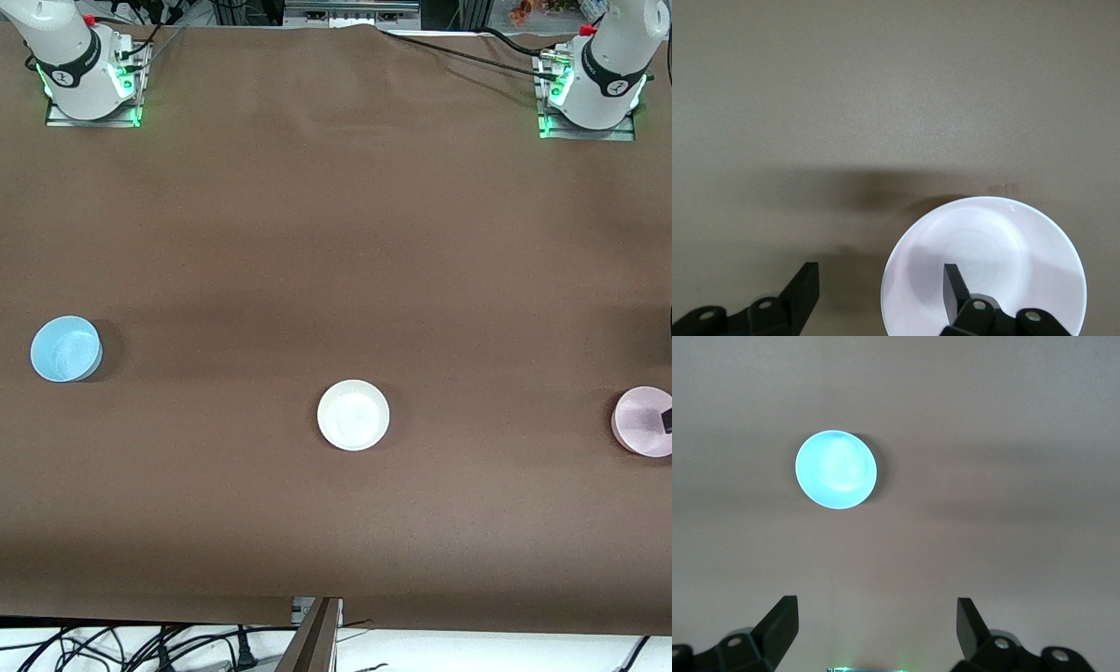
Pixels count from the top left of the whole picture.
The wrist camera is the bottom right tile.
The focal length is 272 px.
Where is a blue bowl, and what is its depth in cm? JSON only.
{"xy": [836, 470], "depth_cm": 44.3}
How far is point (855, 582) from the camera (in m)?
0.53
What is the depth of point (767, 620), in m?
0.12
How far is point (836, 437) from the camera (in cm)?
41.2
